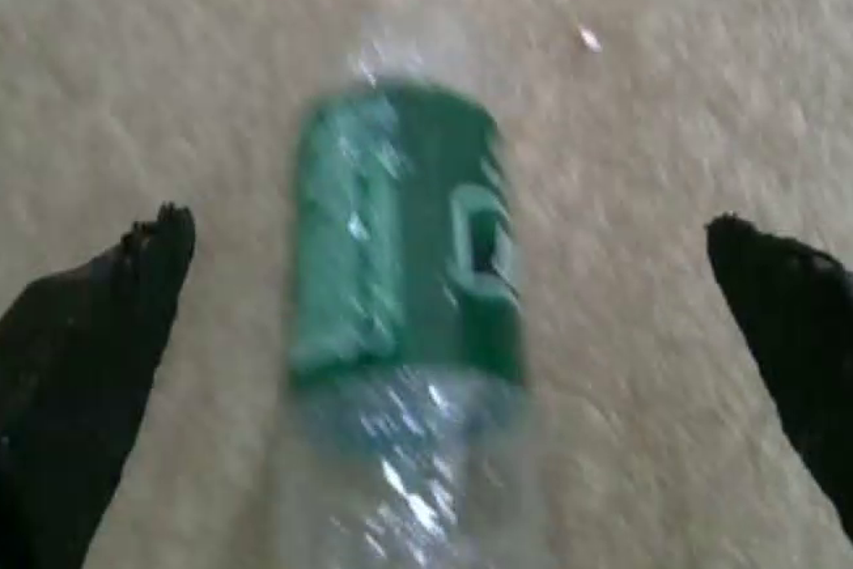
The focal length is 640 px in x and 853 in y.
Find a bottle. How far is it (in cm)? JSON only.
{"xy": [410, 523], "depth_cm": 13.0}
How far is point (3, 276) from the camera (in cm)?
20.0
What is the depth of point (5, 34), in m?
0.24
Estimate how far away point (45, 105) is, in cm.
22.8
